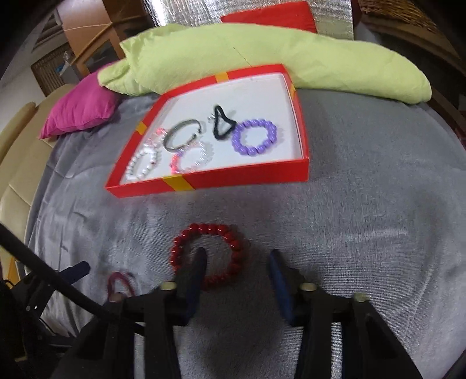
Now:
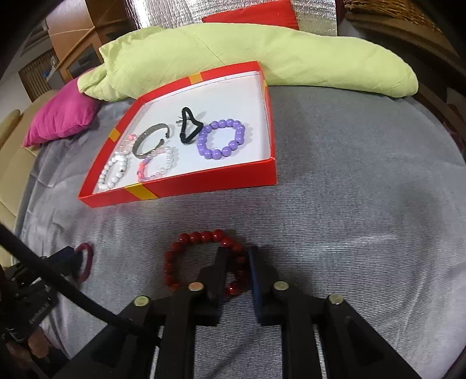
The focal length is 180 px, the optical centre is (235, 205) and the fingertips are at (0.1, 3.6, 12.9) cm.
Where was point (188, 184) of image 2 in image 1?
[226, 178]
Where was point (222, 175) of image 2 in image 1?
[259, 170]
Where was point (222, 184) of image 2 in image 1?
[259, 179]
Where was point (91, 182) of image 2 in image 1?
[118, 172]
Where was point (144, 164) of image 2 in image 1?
[177, 157]
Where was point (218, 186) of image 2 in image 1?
[255, 180]
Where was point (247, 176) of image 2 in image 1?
[283, 172]
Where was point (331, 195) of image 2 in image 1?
[354, 193]
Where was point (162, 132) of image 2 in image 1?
[193, 127]
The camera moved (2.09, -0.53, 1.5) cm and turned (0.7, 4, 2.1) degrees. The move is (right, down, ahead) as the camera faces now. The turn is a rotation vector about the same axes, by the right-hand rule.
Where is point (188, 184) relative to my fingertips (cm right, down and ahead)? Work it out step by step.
Same point in image 1: (226, 178)
Lens distortion: too large to triangulate
Depth by eye: about 15.0 cm
Right of the camera: about -4.1 cm
Down from the camera: about -1.8 cm
Offset = (right, down, depth) - fingertips = (-4.1, -1.8, 15.0) - (0.1, 3.6, 12.9) = (-4.2, -5.4, 2.1) cm
Between the fingers? no
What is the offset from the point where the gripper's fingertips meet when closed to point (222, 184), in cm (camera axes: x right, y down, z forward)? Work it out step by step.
Same point in image 1: (259, 179)
Lens distortion: small
Corrected for the turn = (259, 179) rotated by (-0.7, -4, -2.1) degrees = (245, 181)
Parallax in x = 245 - 222 = 23 px
Pixels from centre = 245 - 235 = 10 px
Depth = (focal length * move right - pixels from centre * move ahead) / parallax = (180 * 2.09 - 10 * 1.5) / 23 = (376.2 - 15) / 23 = 361.2 / 23 = 15.7 cm
Right of the camera = (x - centre x) * depth / focal length = (222 - 235) * 15.7 / 180 = -1.1 cm
Down from the camera = (y - centre y) * depth / focal length = (184 - 205) * 15.7 / 180 = -1.8 cm
Offset = (right, down, depth) - fingertips = (-1.1, -1.8, 15.7) - (0.1, 3.6, 12.9) = (-1.2, -5.4, 2.8) cm
Between the fingers? no
